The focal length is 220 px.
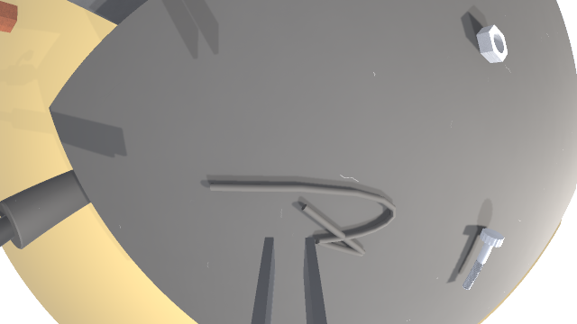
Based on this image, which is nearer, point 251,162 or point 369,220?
point 251,162

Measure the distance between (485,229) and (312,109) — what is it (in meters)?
0.298

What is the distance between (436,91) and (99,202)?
0.347m

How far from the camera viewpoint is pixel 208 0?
13.5 centimetres

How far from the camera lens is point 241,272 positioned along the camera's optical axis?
19.0cm

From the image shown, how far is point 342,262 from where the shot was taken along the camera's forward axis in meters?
0.197

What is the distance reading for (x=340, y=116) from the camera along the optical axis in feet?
0.542

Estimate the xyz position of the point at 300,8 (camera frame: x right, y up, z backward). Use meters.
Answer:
(0.010, 0.120, -0.143)

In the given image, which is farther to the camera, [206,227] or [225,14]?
[206,227]

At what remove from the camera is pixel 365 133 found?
170mm

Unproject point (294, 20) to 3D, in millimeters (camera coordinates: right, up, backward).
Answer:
(5, 109, -145)

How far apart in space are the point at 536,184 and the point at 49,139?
7.559 feet

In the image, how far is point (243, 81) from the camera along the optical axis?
6.03 inches

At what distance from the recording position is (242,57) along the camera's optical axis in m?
0.149

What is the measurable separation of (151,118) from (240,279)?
168 mm

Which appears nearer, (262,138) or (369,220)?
(262,138)

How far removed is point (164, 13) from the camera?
0.434 feet
